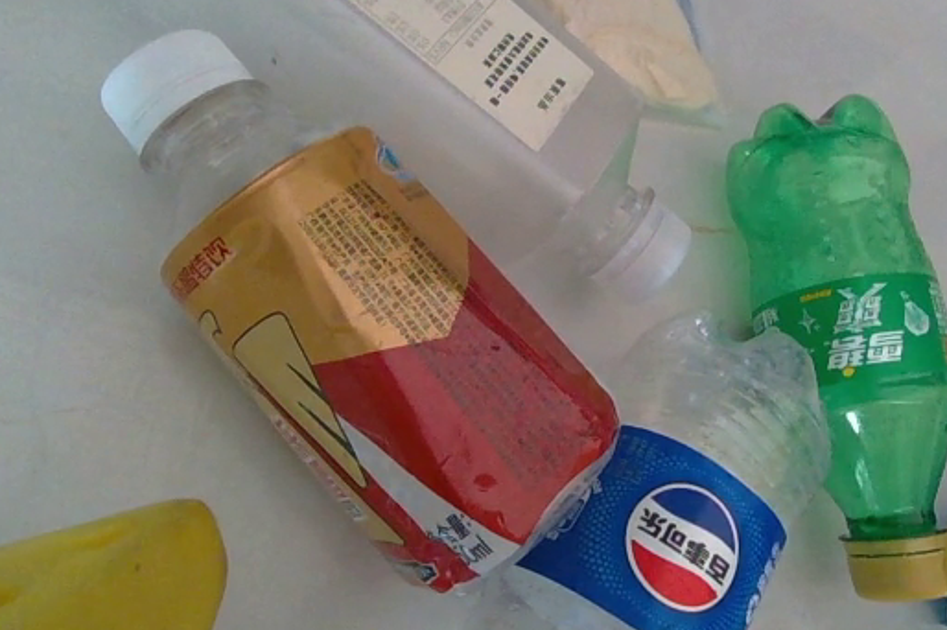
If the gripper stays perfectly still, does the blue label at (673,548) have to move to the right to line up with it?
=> no
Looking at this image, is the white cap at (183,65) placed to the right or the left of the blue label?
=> left
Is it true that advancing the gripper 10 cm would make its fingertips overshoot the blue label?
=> yes
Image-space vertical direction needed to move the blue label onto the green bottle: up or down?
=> up
